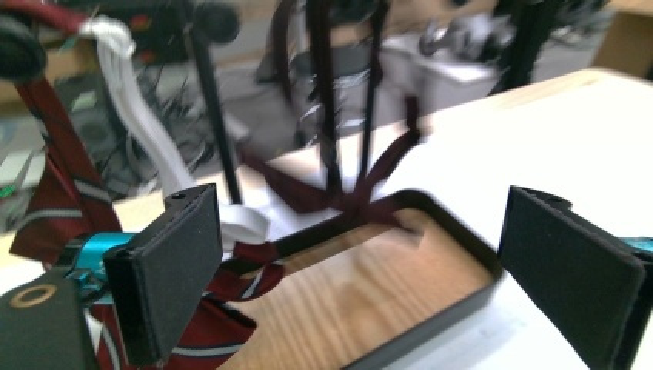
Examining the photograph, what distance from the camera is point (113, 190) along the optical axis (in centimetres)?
124.4

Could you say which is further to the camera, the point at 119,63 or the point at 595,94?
the point at 595,94

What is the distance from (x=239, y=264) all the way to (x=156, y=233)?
17.1 cm

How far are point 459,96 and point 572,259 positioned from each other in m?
2.049

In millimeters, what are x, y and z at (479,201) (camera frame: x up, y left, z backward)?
(-16, -140, -302)

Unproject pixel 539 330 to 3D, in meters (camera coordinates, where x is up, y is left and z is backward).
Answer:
(-0.092, -0.135, -0.208)

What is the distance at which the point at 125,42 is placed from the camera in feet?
0.318

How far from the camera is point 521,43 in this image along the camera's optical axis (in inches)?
48.54

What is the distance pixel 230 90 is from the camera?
206.1 centimetres

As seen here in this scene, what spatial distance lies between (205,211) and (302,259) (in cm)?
16.4

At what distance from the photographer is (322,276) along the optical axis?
0.231 meters

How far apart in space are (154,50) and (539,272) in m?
2.714

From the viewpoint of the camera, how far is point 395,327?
20.2 centimetres

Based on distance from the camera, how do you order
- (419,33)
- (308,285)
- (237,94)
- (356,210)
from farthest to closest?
(419,33)
(237,94)
(356,210)
(308,285)

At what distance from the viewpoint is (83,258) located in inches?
2.76

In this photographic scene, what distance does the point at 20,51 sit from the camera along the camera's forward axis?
7.4 cm

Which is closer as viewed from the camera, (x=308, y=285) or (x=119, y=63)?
(x=119, y=63)

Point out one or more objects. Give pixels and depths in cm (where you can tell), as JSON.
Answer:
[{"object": "striped red tie", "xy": [224, 339]}, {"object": "tray", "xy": [370, 290], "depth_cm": 22.3}]
